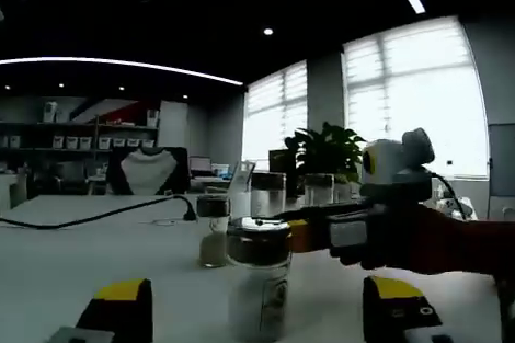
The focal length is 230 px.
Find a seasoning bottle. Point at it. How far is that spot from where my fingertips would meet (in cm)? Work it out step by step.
Where the fingertips would meet: at (255, 269), depth ≈ 12.4 cm
Seasoning bottle: at (267, 198), depth ≈ 33.7 cm
Forward = object depth − fingertip depth = 33.7 − 12.4 = 21.3 cm
Right of the fingertips ≈ 1.5 cm
Down from the fingertips ≈ -2.4 cm
Total distance = √(forward² + right² + down²) = √(21.3² + 1.5² + (-2.4)²) = 21.5 cm
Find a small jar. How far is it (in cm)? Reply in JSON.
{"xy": [258, 241], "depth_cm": 13.5}
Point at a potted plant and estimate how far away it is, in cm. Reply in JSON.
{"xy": [331, 151], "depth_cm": 97.3}
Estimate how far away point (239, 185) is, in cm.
263.6
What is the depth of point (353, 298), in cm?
20.0
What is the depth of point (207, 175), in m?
3.391
